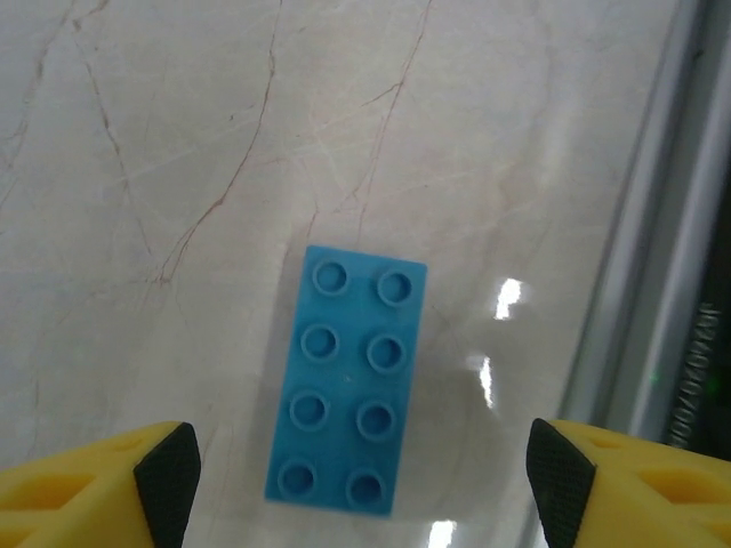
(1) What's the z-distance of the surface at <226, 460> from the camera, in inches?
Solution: 4.9 in
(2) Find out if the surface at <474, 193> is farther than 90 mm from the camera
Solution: yep
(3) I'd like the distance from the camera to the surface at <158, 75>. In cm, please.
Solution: 13.4 cm
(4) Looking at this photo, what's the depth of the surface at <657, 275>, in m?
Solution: 0.134 m
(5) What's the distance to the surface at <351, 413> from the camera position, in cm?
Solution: 10.9 cm
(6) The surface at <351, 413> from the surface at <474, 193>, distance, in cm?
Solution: 7.4 cm
